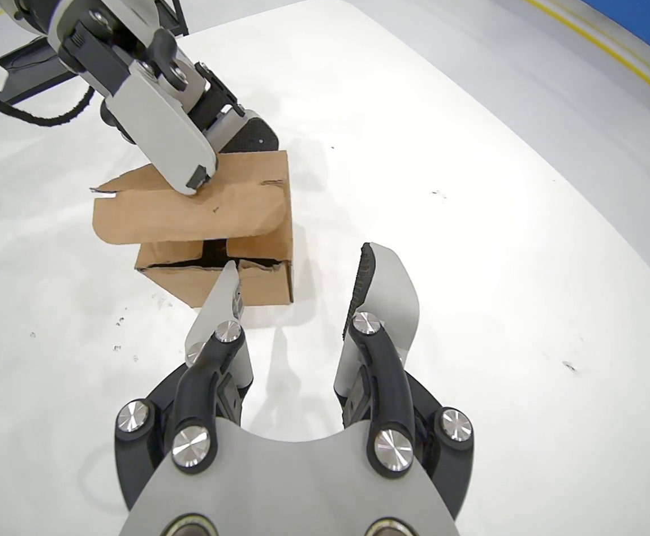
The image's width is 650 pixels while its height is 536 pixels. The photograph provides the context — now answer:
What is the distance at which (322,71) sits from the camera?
33.8 cm

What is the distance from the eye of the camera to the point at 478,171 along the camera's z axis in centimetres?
28.6

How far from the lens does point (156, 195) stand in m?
0.111

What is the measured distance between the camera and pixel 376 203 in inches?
10.37

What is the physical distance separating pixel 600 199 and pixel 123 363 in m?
1.573

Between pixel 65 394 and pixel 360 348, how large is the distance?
0.756ft

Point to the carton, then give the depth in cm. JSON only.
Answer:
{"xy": [240, 214], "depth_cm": 11.3}

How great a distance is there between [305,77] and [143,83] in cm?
29.2

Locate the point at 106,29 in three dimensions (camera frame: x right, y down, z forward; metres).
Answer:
(-0.087, -0.095, 0.098)

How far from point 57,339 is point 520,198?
1.393 feet

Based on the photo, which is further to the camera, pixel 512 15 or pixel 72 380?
pixel 512 15

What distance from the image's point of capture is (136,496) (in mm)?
57

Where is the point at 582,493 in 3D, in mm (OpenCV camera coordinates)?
(178, 155, 181)

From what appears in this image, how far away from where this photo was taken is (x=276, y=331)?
0.211 metres

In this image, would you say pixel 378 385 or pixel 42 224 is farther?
pixel 42 224

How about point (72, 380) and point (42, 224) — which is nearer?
point (72, 380)

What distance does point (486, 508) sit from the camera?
0.176 m

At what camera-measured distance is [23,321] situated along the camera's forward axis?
0.201 meters
